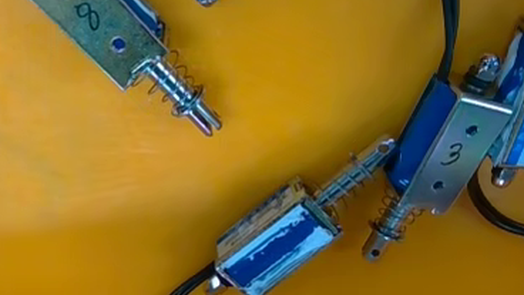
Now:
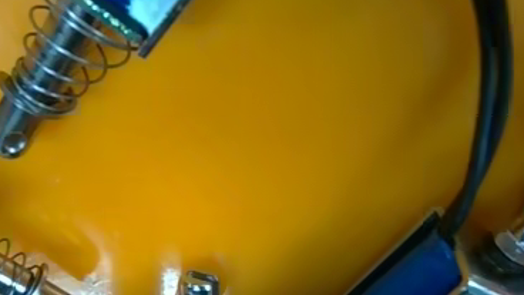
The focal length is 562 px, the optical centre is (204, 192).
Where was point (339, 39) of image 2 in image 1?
out of view
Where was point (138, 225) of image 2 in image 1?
[260, 67]
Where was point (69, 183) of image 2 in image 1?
[224, 33]
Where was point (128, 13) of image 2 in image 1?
out of view
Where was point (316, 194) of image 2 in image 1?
[373, 57]
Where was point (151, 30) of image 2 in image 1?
out of view
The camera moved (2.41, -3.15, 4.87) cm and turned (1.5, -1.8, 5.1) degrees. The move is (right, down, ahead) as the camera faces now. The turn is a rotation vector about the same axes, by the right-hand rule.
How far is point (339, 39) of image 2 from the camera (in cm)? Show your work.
Same point in image 1: out of view, so can't triangulate
Estimated depth ≈ 6.7 cm
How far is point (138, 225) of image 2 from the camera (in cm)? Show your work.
Same point in image 1: (260, 67)
Lens distortion: small
Without the rotation = (260, 67) rotated by (-1.5, 1.8, -5.1) degrees = (267, 77)
Disparity in y = 77 - 225 = -148 px
Pixels from centre = 77 - 192 = -115 px
Depth = (focal length * move down - pixels from centre * move ahead) / disparity = (562 * (-3.15) - (-115) * 4.87) / (-148) = (-1770.3 - (-560.05)) / (-148) = -1210.25 / (-148) = 8.2 cm
